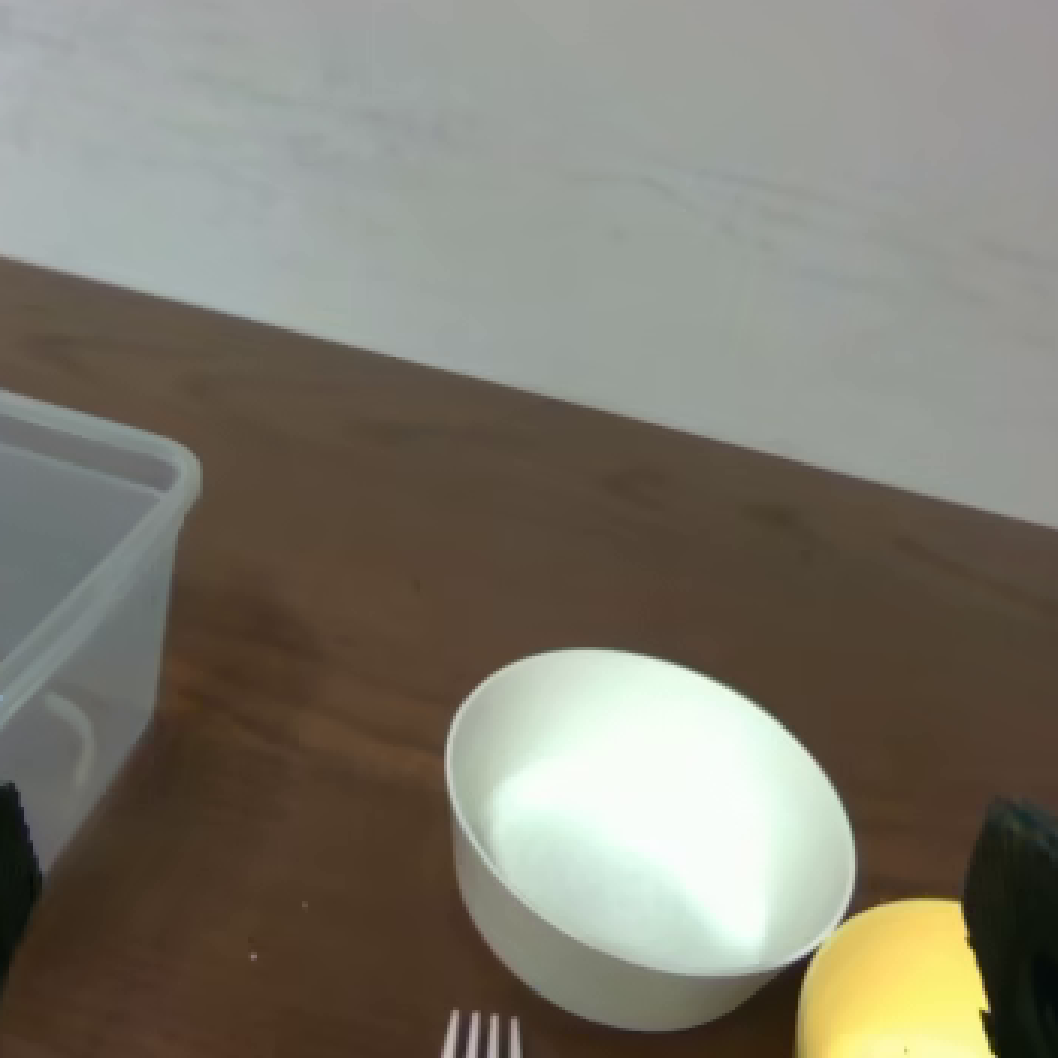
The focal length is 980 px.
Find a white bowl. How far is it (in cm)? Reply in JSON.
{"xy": [651, 820], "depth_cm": 33.3}
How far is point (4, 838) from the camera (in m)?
0.092
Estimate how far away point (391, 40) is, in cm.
52.0
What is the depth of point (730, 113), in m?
0.508
